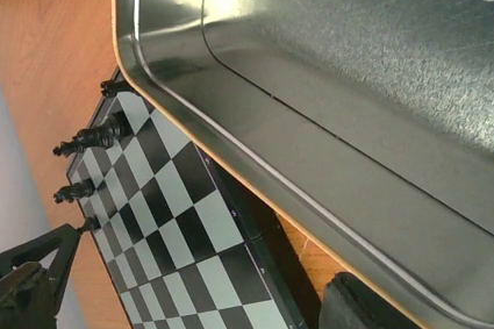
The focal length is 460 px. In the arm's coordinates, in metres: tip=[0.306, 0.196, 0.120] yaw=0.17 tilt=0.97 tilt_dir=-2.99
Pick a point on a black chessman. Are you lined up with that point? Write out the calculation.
Black chessman: at (114, 128)
Going straight down, the gripper lands at: (459, 145)
Gap right in the image ~ -0.215 m
Gap up in the image ~ -0.073 m, ignoring height (the point only appears above the landing spot because of the viewpoint)
Image right, in the arm's axes = (cos(yaw), sin(yaw)) = (cos(0.17), sin(0.17)) = (0.986, 0.169)
Image up, in the arm's axes = (-sin(yaw), cos(yaw)) = (-0.169, 0.986)
Move = gap right * image right + gap up * image up = -0.215 * (0.986, 0.169) + (-0.073) * (-0.169, 0.986) = (-0.200, -0.108) m
Target = tip + move = (0.306, 0.196) + (-0.200, -0.108) = (0.106, 0.088) m
Distance to move = sqrt((-0.200)**2 + (-0.108)**2) = 0.227 m
Lined up (within 0.02 m)? 0.227 >= 0.02, so no
